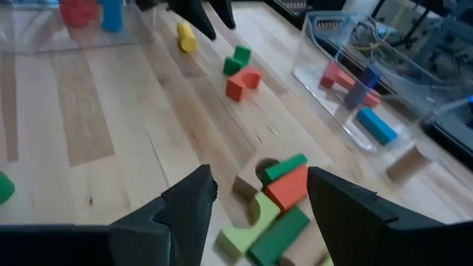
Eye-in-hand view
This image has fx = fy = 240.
If the yellow-green cylinder at (188, 41) were mistakenly moved to exactly where the blue block at (385, 135) is, would it shift to the right or left? Answer: right
Cropping steadily from the right border, which object starts losing pixels first: the yellow-green cylinder at (188, 41) or the red-orange block at (286, 191)? Answer: the red-orange block
From the camera's view, which side of the blue block at (385, 135), left or right, is farther from the gripper? Answer: right
Suppose a person claims the blue block at (385, 135) is farther from the lens than the red-orange block at (286, 191). Is that person right or wrong? Answer: right
Does the blue block at (385, 135) fail to be farther from the camera than the red-orange block at (286, 191)? Answer: no
